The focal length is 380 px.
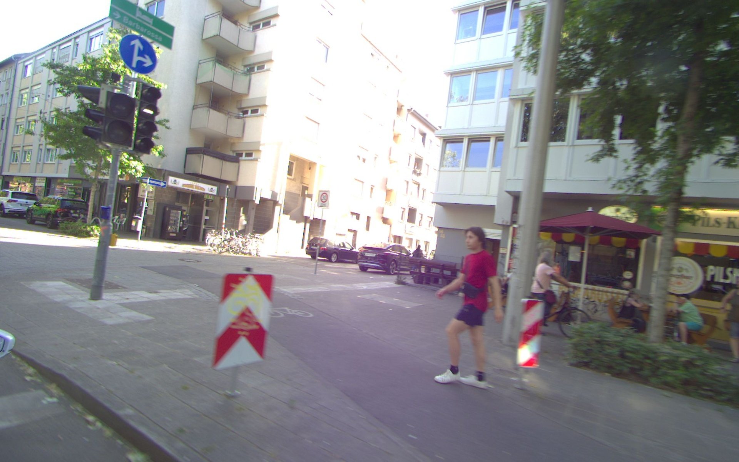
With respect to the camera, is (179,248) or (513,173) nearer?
(513,173)

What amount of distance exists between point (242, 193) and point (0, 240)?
12464mm

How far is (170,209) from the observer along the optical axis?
22.2 m

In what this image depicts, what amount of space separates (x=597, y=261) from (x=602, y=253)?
406 millimetres

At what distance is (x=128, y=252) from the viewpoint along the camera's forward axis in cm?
1363

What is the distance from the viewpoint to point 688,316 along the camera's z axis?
28.7 ft

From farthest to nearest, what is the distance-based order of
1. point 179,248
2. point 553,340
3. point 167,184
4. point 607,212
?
1. point 167,184
2. point 179,248
3. point 607,212
4. point 553,340

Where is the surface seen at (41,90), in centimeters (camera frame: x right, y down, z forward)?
(-3043, -1337, 3503)

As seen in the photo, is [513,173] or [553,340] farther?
[513,173]

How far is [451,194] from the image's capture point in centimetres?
1592

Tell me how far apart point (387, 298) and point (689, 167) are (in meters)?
6.88

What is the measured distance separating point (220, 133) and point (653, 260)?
73.3 feet

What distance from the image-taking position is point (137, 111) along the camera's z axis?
241 inches

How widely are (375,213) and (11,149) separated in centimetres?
3777

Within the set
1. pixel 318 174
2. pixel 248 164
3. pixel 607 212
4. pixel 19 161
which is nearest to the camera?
pixel 607 212

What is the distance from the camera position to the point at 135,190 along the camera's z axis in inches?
957

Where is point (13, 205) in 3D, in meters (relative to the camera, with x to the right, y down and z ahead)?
(-21.61, -2.09, 22.92)

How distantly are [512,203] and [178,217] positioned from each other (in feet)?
63.1

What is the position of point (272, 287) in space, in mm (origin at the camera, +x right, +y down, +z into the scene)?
(-2580, 1155, 9896)

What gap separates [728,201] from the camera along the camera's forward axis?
9284 millimetres

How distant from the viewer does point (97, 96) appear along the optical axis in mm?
5935

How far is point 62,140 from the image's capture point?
17269 millimetres
